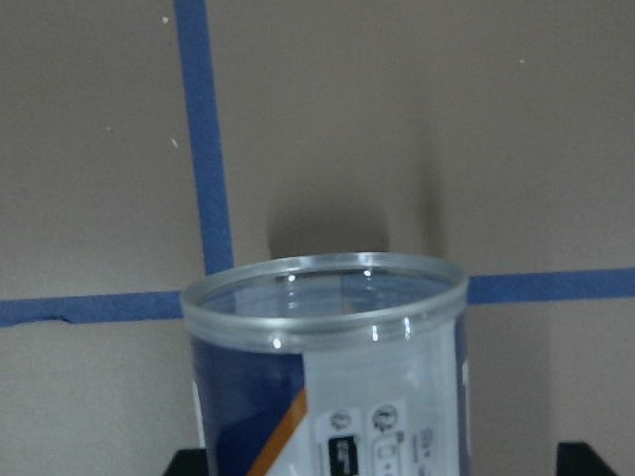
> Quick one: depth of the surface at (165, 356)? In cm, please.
20.1 centimetres
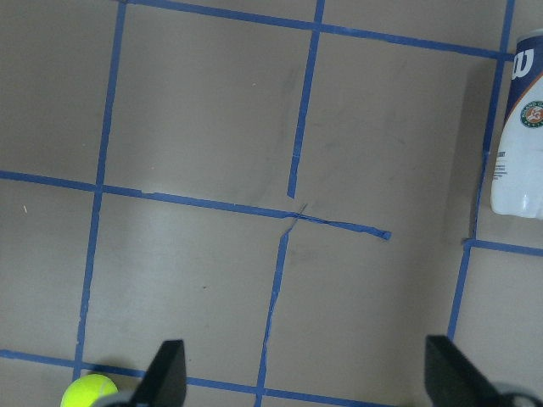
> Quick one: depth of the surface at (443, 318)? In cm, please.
51.2 centimetres
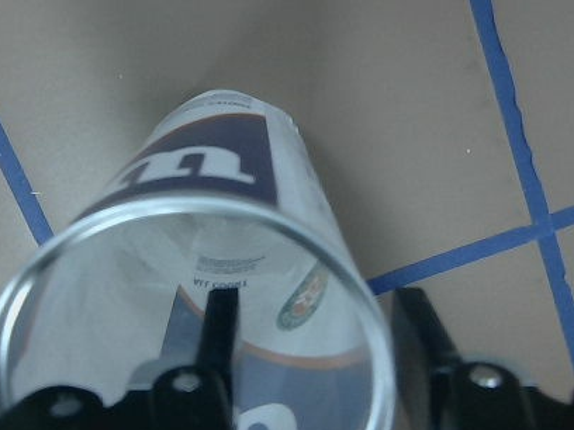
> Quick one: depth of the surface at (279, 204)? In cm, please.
14.8 centimetres
